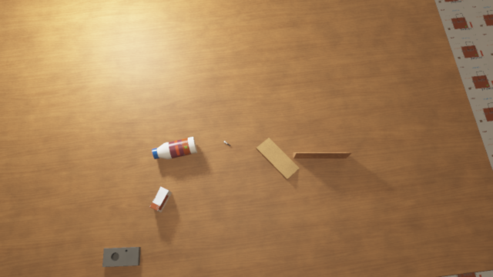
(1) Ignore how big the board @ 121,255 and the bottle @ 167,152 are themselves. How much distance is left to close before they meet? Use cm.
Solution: 23
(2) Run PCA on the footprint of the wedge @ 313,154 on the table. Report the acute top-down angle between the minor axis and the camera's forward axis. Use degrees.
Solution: 0
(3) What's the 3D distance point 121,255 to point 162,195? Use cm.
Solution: 18
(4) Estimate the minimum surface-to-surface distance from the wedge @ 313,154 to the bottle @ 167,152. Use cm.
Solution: 27
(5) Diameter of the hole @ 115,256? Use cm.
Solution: 2
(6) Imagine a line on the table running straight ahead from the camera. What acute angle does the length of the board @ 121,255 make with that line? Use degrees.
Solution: 88
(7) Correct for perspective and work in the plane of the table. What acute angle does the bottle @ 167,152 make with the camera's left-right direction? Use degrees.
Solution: 13
